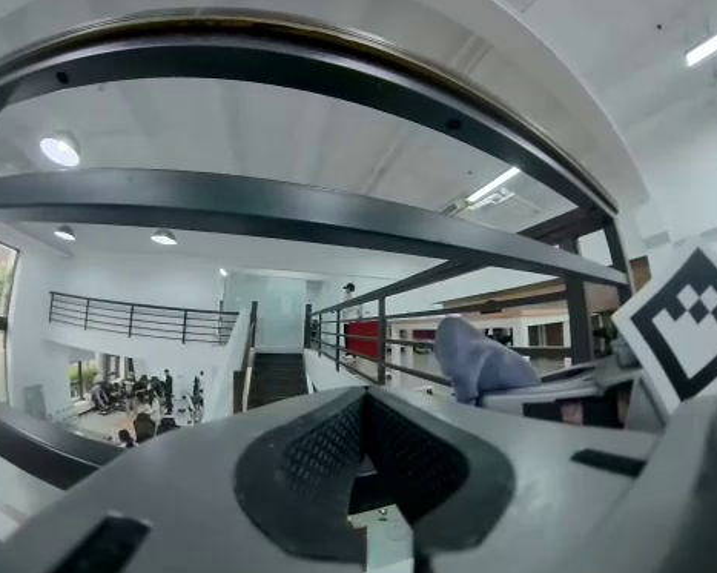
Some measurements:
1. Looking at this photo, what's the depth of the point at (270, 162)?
Approximately 3.98 metres.
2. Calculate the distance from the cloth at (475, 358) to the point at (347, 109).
Approximately 3.74 metres.
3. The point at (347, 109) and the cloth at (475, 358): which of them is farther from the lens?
The point at (347, 109).
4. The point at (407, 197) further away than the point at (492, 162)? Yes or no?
Yes.
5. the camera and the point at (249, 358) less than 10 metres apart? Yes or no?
Yes.
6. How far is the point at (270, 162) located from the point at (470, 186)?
Approximately 3.98 metres.
